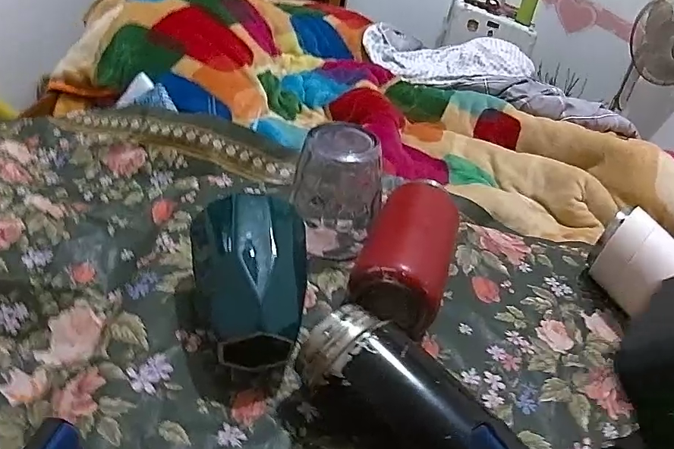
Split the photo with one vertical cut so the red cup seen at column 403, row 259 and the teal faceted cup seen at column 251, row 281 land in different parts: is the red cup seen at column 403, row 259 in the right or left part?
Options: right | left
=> right
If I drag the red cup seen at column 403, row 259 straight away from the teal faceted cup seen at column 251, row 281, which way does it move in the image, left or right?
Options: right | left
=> right
